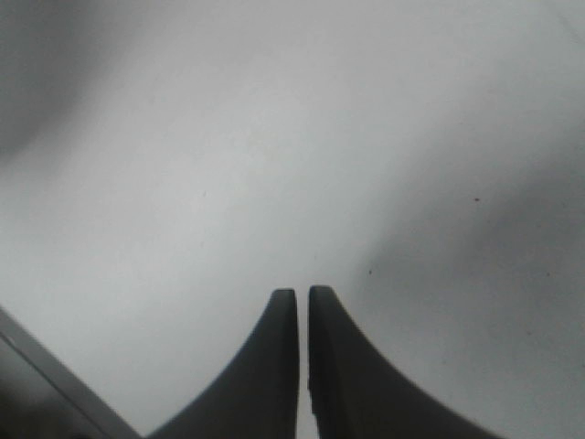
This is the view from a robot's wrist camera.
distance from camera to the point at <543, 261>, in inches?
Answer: Relative to the camera, the point at <543, 261> sits at a depth of 7.4 in.
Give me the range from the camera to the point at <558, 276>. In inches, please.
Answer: The point at <558, 276> lies at roughly 7.4 in from the camera.
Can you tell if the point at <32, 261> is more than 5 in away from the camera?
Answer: yes
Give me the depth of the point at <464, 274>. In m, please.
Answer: The point at <464, 274> sits 0.193 m from the camera.
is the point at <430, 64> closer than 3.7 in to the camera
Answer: no
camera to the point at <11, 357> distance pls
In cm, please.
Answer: The z-distance from the camera to the point at <11, 357> is 23.3 cm.
